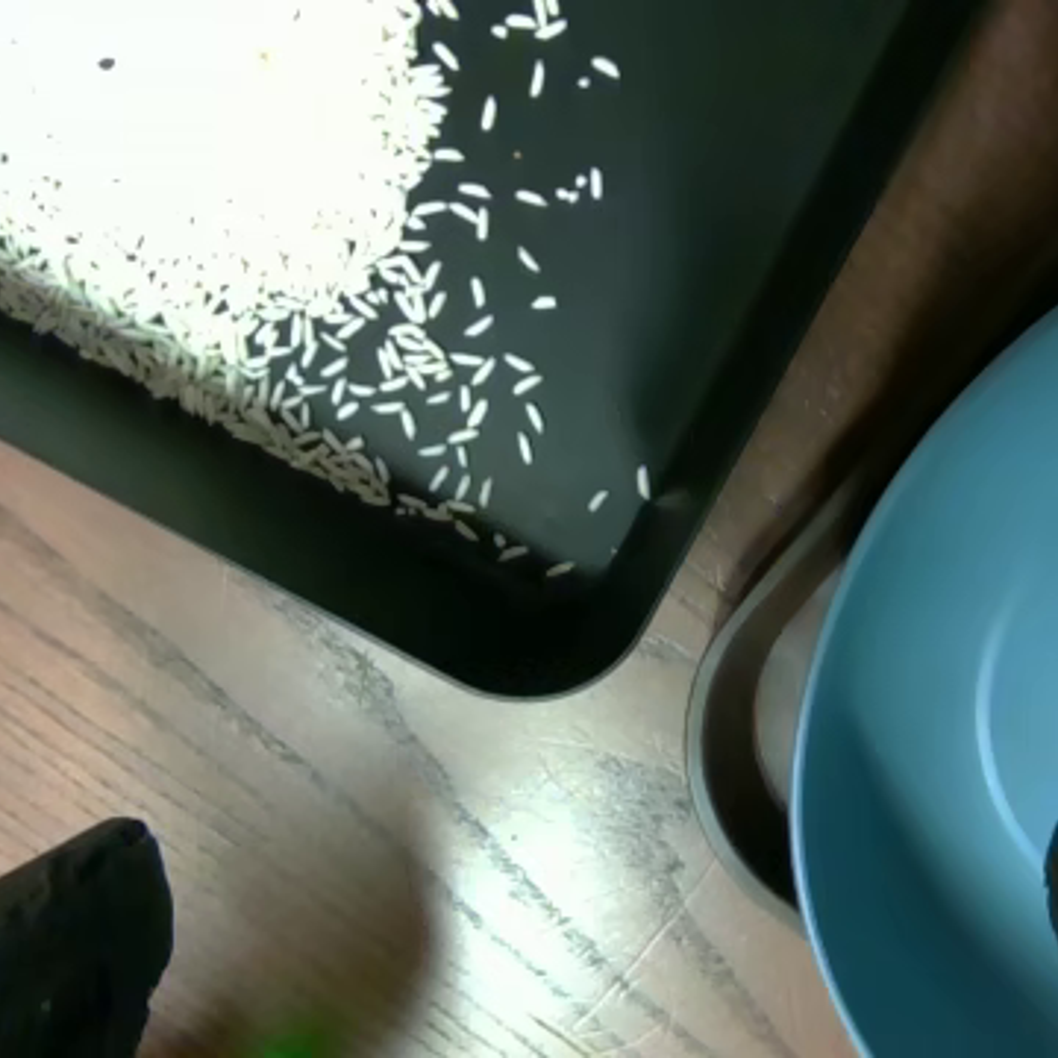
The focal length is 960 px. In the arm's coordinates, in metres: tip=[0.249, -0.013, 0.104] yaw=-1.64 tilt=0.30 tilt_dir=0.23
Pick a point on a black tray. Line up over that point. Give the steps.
Black tray: pixel (747, 130)
Spot straight below the gripper: (636, 640)
Offset right in the picture ≈ 0.020 m
Offset up in the picture ≈ 0.095 m
Picture right, in the arm's axes = (cos(yaw), sin(yaw)) = (cos(-1.64), sin(-1.64)) = (-0.069, -0.998)
Picture up, in the arm's axes = (-sin(yaw), cos(yaw)) = (0.998, -0.069)
Move = offset right · picture right + offset up · picture up = 0.020 · (-0.069, -0.998) + 0.095 · (0.998, -0.069) = (0.093, -0.027) m
Goal = tip + move = (0.249, -0.013) + (0.093, -0.027) = (0.342, -0.040) m
Distance to move = √(0.093² + (-0.027)²) = 0.097 m
Lined up before the move (within 0.02 m)? 0.097 ≥ 0.02, so no
